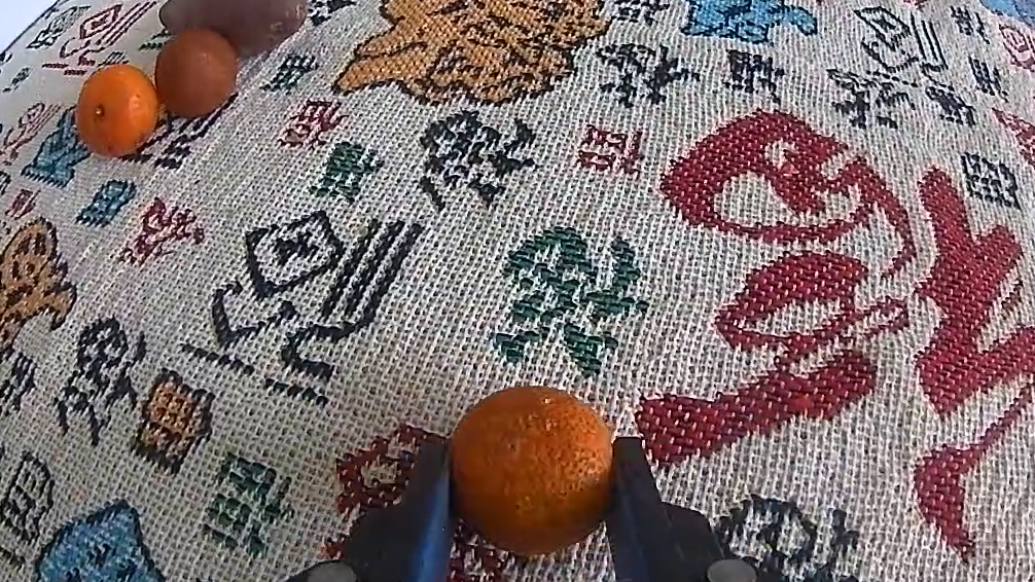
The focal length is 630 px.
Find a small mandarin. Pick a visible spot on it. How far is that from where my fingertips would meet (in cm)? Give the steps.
Where the fingertips would meet: pixel (530, 470), depth ≈ 12.9 cm
Small mandarin: pixel (533, 469), depth ≈ 10.7 cm
Forward = object depth − fingertip depth = 10.7 − 12.9 = -2.2 cm
Right of the fingertips ≈ 0.0 cm
Down from the fingertips ≈ -0.6 cm
Distance = √(forward² + right² + down²) = √((-2.2)² + 0.0² + (-0.6)²) = 2.3 cm
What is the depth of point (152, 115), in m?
0.186
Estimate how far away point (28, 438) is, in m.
0.133
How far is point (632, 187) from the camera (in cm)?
17.0
